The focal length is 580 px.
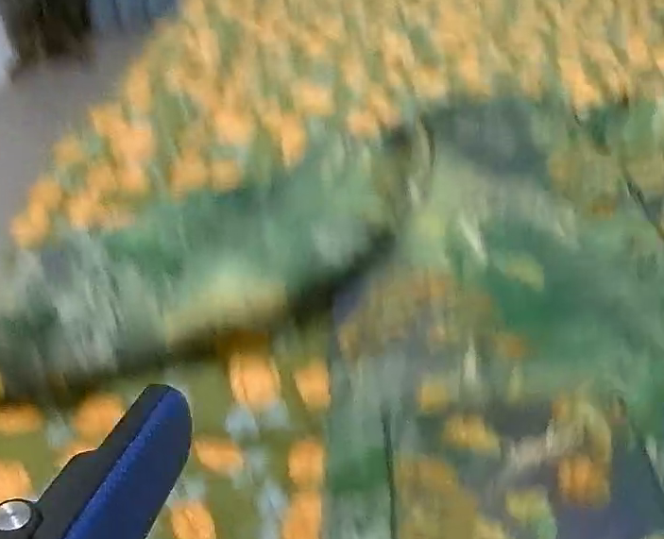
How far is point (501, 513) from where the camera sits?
0.267 m

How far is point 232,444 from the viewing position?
36.3 cm

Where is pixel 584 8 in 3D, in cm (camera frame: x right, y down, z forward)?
(48.2, -51.1, 98.6)

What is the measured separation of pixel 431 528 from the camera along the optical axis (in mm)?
264

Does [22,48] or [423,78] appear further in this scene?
[22,48]

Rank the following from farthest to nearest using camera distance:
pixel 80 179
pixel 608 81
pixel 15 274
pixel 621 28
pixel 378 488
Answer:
pixel 621 28, pixel 608 81, pixel 80 179, pixel 15 274, pixel 378 488

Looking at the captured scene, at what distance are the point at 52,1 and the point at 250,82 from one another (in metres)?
1.937

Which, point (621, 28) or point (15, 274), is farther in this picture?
point (621, 28)

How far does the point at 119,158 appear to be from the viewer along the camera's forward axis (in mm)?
619

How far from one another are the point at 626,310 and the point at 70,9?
2.552 metres

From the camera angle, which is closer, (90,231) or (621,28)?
(90,231)

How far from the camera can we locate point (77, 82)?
2189mm

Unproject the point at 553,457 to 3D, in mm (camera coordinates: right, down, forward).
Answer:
(117, 104, 291)

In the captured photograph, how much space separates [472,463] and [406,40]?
0.731 metres

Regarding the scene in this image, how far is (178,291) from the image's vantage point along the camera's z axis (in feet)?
1.419

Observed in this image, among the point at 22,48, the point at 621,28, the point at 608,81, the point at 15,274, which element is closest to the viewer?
the point at 15,274

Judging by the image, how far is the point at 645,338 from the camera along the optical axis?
35.6 cm

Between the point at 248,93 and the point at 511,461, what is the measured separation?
59.3cm

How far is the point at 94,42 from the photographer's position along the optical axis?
2503mm

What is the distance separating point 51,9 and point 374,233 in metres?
2.351

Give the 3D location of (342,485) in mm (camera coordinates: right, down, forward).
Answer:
(3, 113, 291)

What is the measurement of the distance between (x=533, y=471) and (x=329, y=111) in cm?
50.6

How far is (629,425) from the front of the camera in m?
0.301
